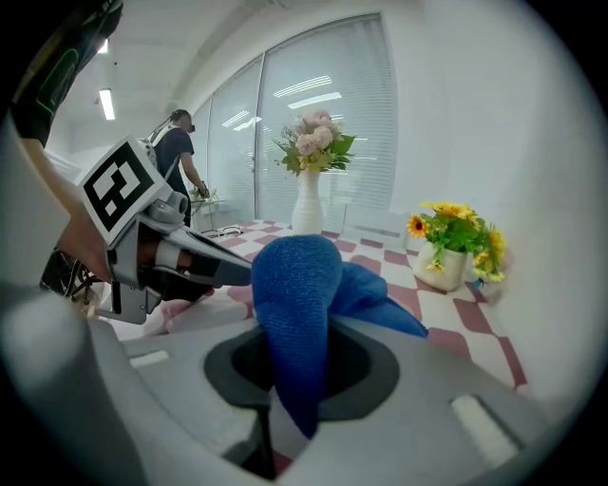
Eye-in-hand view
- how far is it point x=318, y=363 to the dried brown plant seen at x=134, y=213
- No dried brown plant in view, so I can't say.
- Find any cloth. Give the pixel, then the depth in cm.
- x=295, y=285, 7.9 centimetres
